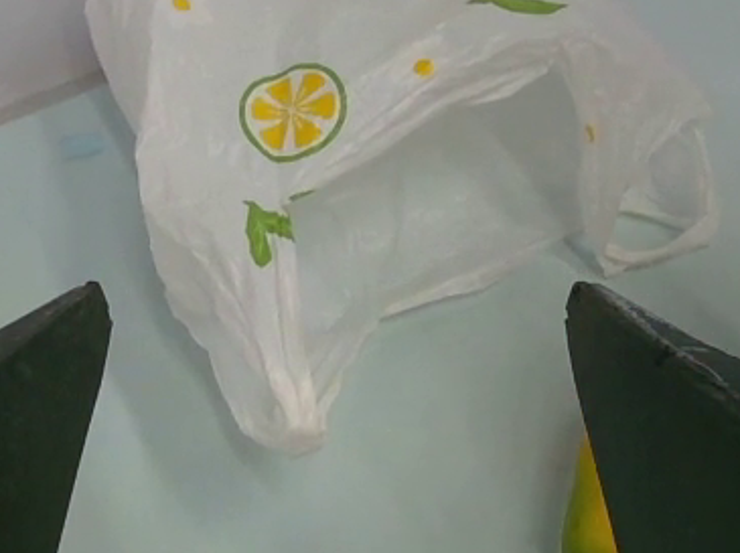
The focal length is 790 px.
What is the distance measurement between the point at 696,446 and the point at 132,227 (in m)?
0.50

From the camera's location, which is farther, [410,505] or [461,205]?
[461,205]

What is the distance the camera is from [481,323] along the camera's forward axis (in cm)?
51.8

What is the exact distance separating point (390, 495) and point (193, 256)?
0.18 m

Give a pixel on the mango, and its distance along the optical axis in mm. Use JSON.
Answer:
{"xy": [595, 541], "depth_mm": 405}

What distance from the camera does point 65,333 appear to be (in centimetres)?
12.9

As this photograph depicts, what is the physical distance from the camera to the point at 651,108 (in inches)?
19.80

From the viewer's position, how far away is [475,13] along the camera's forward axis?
0.48 m

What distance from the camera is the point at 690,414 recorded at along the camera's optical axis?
103 millimetres

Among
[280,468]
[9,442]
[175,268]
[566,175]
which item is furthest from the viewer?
[566,175]

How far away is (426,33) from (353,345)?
0.20m

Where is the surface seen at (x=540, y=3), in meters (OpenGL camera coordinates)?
(0.106, 0.172, -0.490)

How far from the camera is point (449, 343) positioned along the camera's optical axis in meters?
0.51

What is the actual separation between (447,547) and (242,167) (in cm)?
23.3

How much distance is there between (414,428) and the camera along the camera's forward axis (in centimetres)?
47.8

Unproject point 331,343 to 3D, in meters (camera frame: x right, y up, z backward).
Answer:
(-0.025, -0.040, -0.504)

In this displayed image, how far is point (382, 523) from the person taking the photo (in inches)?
17.62

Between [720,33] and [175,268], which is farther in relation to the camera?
[720,33]
